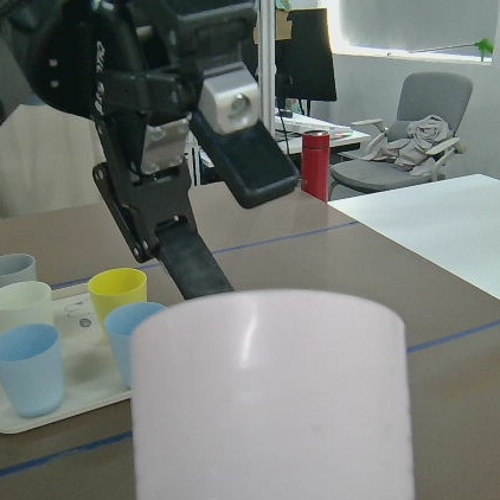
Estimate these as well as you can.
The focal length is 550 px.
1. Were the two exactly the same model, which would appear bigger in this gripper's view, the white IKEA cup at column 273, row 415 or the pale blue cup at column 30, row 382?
The white IKEA cup.
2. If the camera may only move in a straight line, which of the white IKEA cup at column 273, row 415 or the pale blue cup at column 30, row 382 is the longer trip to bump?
The pale blue cup.
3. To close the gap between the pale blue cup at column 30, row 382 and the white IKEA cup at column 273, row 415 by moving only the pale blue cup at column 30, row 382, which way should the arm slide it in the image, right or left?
Right.
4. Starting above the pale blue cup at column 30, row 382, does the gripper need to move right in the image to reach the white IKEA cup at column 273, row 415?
Yes.
